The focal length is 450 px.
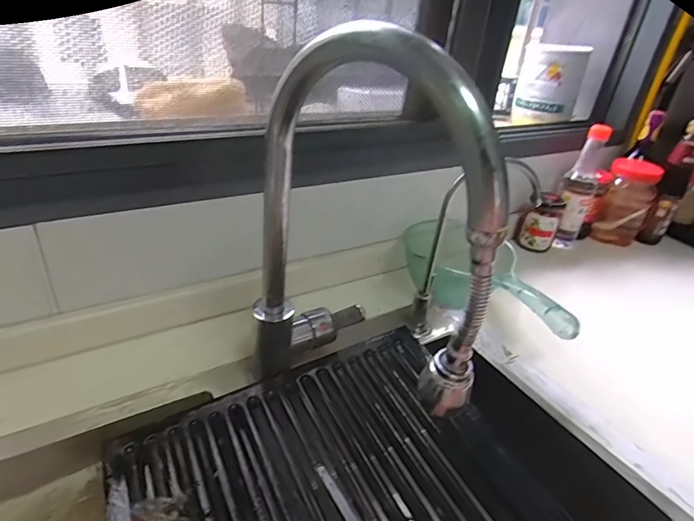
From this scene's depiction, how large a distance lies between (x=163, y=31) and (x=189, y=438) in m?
0.963

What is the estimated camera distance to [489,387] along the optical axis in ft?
1.920

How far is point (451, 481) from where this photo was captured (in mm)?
408

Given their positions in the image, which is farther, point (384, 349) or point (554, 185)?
point (554, 185)

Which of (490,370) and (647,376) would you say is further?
(647,376)

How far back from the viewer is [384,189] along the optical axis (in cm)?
64.2

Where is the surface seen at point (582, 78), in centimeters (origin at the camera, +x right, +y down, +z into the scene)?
(47.2, -36.6, 91.0)

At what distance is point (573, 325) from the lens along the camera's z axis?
0.534 meters

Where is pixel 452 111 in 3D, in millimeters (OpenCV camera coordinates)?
(60, -84, 256)

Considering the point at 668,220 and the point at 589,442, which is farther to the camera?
the point at 668,220

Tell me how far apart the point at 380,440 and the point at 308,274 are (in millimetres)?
315

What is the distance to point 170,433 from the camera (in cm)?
44.0

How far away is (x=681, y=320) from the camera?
102.7 centimetres

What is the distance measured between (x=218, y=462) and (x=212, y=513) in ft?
0.156

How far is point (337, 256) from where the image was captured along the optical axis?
696 mm

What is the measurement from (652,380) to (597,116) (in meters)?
0.733

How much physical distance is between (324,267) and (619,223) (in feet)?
1.932

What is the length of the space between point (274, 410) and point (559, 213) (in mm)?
612

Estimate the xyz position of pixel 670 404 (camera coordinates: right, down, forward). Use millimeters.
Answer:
(871, 388, 1219)

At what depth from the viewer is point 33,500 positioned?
442mm

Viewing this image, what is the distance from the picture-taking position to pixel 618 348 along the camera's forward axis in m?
1.215

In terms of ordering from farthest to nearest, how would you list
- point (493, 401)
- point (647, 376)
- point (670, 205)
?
point (647, 376), point (670, 205), point (493, 401)

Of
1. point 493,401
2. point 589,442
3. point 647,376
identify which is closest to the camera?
point 589,442
